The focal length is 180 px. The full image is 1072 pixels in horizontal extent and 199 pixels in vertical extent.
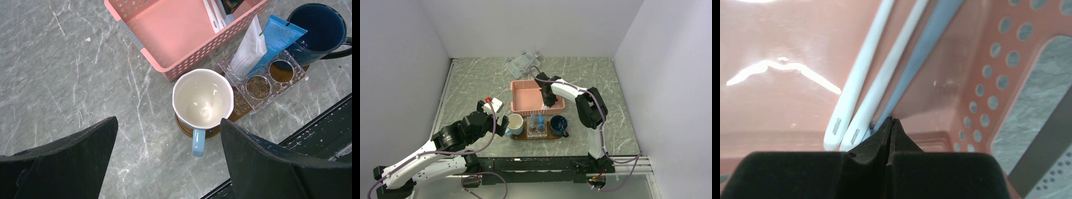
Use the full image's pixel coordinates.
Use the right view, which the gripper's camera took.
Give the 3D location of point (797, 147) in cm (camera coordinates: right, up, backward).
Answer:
(-9.2, -4.4, -16.1)

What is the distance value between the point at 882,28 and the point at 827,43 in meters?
0.04

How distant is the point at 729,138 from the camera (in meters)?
0.15

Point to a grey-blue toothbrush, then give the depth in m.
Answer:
(919, 53), 0.126 m

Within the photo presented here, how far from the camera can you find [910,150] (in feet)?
0.27

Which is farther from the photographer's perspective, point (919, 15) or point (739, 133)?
point (739, 133)

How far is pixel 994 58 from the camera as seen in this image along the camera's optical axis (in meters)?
0.11

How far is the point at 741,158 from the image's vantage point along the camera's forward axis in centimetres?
15.8

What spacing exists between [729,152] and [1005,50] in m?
0.23

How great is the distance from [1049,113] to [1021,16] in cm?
14.1

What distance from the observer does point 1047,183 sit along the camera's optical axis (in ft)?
0.29

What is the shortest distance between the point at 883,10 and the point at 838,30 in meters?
0.03

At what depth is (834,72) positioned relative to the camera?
0.414 feet

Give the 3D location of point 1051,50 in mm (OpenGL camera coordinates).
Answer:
(122, 38, -143)

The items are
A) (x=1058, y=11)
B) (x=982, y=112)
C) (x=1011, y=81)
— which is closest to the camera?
(x=1058, y=11)

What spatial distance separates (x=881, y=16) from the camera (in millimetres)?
109

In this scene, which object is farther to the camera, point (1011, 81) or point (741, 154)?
point (741, 154)

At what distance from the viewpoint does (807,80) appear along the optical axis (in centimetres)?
12.7
